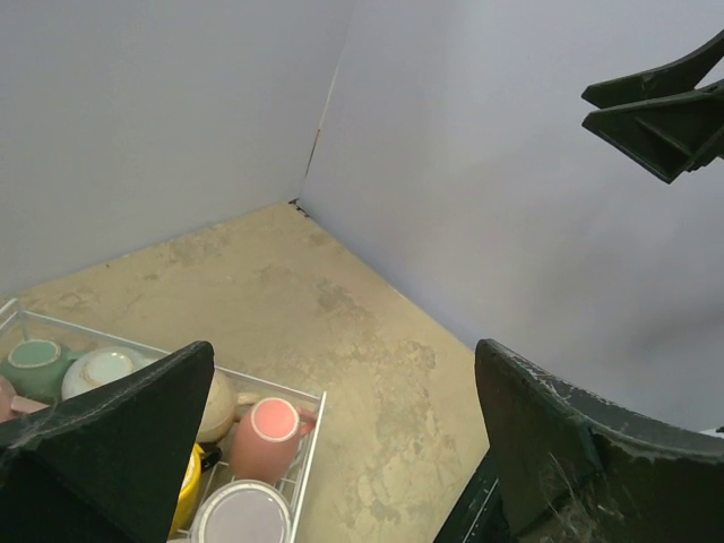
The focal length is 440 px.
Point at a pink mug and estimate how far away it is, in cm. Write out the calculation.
Pixel: (269, 432)
Endpoints: (240, 423), (294, 457)
Apparent span = sqrt((294 - 240)**2 + (457 - 423)**2) = 64 px
Physical span ~ 7.8 cm
Depth = focal length * physical span / apparent span = 440 * 7.8 / 64 = 53.6 cm
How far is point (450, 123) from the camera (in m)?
0.83
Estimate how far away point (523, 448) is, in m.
0.10
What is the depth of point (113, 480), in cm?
8.9
